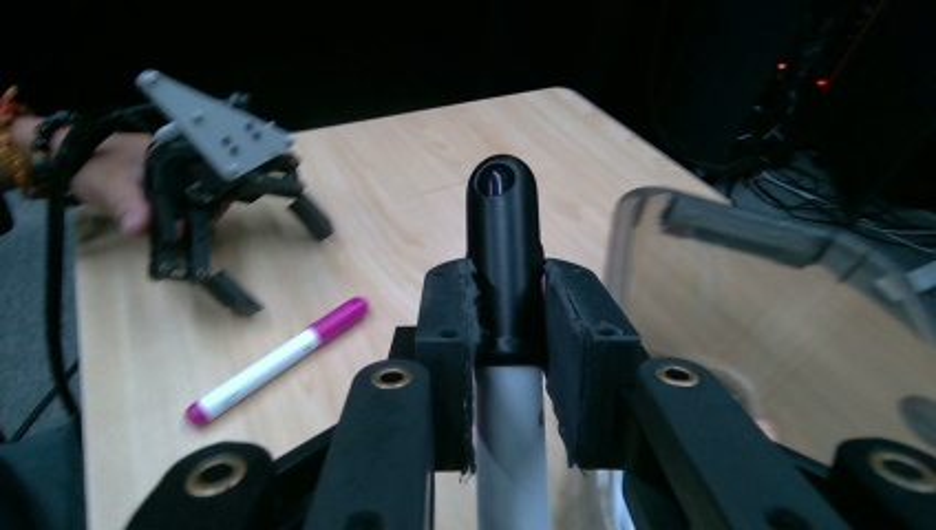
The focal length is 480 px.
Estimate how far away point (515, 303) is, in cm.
11.0
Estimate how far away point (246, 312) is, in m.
0.34
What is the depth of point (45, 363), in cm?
97.2
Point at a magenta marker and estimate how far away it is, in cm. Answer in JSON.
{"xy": [330, 325], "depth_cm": 33.8}
